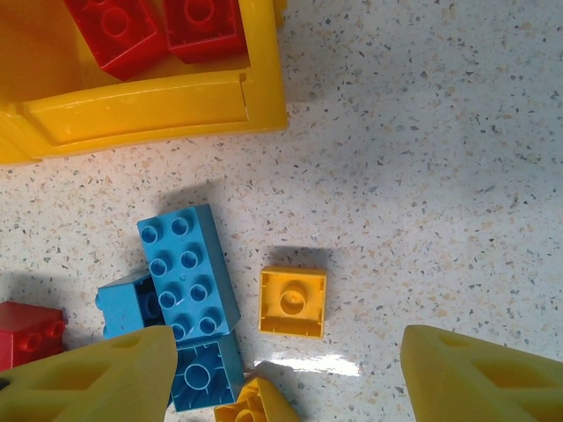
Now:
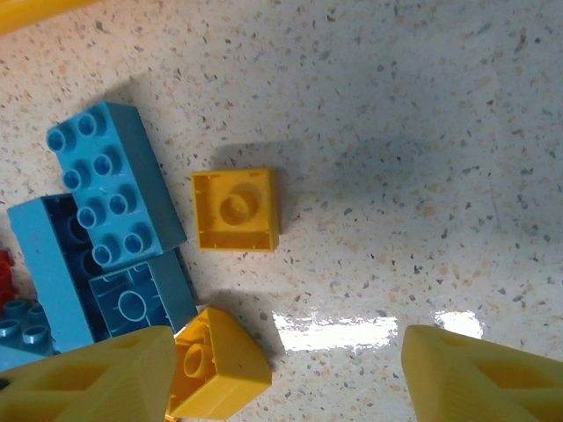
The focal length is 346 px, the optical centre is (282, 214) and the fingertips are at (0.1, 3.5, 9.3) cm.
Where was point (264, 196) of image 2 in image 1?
[317, 293]
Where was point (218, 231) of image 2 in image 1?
[275, 316]
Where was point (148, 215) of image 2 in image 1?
[220, 302]
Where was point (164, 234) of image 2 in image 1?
[229, 315]
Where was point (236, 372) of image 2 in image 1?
out of view
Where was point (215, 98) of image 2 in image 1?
[280, 208]
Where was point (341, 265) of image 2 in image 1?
[370, 349]
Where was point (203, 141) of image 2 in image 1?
[265, 240]
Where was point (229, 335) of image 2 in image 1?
[272, 401]
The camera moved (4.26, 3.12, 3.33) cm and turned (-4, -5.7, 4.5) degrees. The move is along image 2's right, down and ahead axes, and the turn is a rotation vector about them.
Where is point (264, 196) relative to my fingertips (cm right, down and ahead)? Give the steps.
In image 1: (317, 293)
Lens distortion: small
Corrected for the turn = (317, 293) rotated by (4, 5.7, -4.5) degrees = (357, 265)
Shift in x = 357 − 264 = 93 px
Pixels from centre = 357 − 282 = 75 px
Depth = (focal length × move right − pixels from centre × move ahead) ÷ shift = (346 × 4.26 − 75 × 3.33) ÷ 93 = (1473.96 − 249.75) ÷ 93 = 1224.21 ÷ 93 = 13.2 cm
Right of the camera = (x − centre x) × depth ÷ focal length = (264 − 282) × 13.2 ÷ 346 = -0.7 cm
Down from the camera = (y − centre y) × depth ÷ focal length = (196 − 214) × 13.2 ÷ 346 = -0.7 cm
From the fingertips = (right, down, depth) − fingertips = (-0.7, -0.7, 13.2) − (0.1, 3.5, 9.3) = (-0.8, -4.2, 3.9) cm
Would closing now pinch that exact spot? no
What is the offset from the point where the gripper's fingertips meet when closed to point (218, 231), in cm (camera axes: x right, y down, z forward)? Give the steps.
In image 1: (275, 316)
Lens distortion: small
Corrected for the turn = (275, 316) rotated by (4, 5.7, -4.5) degrees = (316, 289)
Shift in x = 316 − 218 = 98 px
Pixels from centre = 316 − 282 = 34 px
Depth = (focal length × move right − pixels from centre × move ahead) ÷ shift = (346 × 4.26 − 34 × 3.33) ÷ 98 = (1473.96 − 113.22) ÷ 98 = 1360.74 ÷ 98 = 13.9 cm
Right of the camera = (x − centre x) × depth ÷ focal length = (218 − 282) × 13.9 ÷ 346 = -2.6 cm
Down from the camera = (y − centre y) × depth ÷ focal length = (231 − 214) × 13.9 ÷ 346 = 0.7 cm
From the fingertips = (right, down, depth) − fingertips = (-2.6, 0.7, 13.9) − (0.1, 3.5, 9.3) = (-2.7, -2.8, 4.6) cm
Would closing now pinch that exact spot? no
